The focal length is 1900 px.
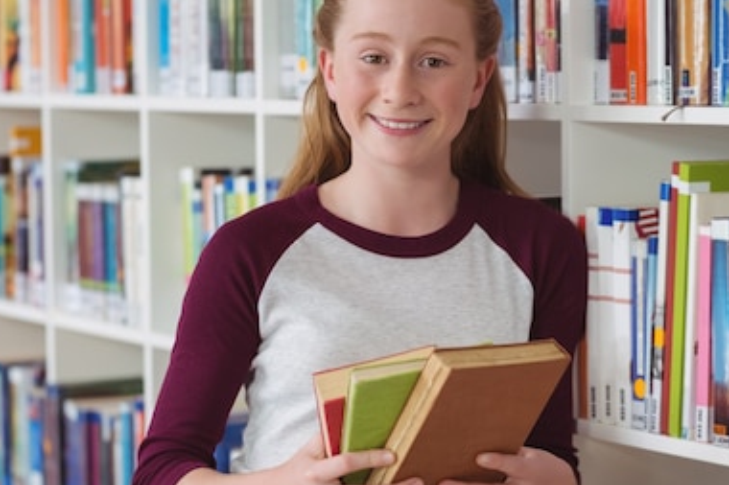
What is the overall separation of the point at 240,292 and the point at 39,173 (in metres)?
1.57

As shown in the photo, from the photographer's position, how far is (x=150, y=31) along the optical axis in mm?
3251

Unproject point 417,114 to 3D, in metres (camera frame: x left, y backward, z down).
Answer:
(-0.06, -2.17, -0.15)

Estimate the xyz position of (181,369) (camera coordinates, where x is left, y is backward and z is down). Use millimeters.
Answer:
(208, -2156, 144)

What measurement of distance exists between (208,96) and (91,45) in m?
0.46

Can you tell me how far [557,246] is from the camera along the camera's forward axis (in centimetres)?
231

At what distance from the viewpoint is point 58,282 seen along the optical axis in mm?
3576

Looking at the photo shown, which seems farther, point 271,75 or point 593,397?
point 271,75

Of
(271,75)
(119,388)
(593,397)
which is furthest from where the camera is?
(119,388)

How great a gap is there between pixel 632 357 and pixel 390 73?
48 centimetres

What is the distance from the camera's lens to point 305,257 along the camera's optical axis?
7.20ft

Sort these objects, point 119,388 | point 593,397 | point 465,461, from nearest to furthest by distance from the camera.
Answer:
1. point 465,461
2. point 593,397
3. point 119,388

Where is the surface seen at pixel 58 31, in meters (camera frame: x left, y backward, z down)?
(0.57, -3.55, -0.39)

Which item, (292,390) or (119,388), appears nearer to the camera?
(292,390)

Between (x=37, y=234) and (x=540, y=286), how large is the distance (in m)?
1.60

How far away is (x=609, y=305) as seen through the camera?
7.72 ft

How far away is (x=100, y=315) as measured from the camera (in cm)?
344

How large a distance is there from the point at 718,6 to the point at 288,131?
3.02 ft

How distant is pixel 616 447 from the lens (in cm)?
246

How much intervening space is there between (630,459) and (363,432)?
0.66 m

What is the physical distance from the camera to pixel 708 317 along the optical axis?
2.21 m

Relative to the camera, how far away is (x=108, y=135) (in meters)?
3.63

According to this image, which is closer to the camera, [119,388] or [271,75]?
[271,75]
